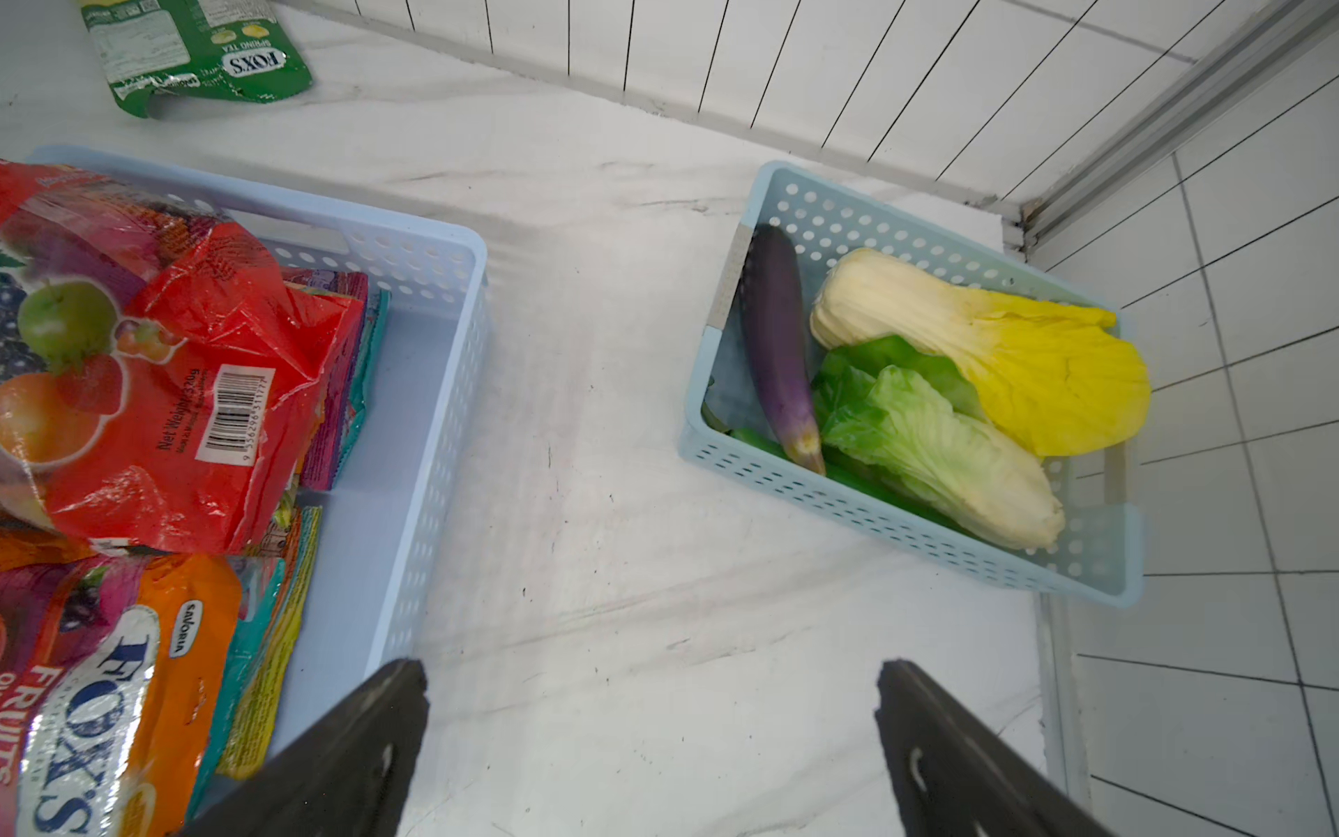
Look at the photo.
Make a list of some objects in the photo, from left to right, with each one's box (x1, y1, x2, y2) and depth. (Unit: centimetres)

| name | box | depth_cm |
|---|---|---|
| blue plastic basket | [31, 146, 490, 752] | 30.2 |
| teal snack packet | [78, 0, 311, 118] | 37.5 |
| teal snack packet | [186, 558, 285, 821] | 25.4 |
| blue plastic basket | [679, 163, 1142, 606] | 30.1 |
| purple eggplant | [736, 226, 826, 474] | 34.2 |
| yellow napa cabbage | [810, 248, 1151, 457] | 30.2 |
| green lettuce | [813, 337, 1064, 548] | 28.3 |

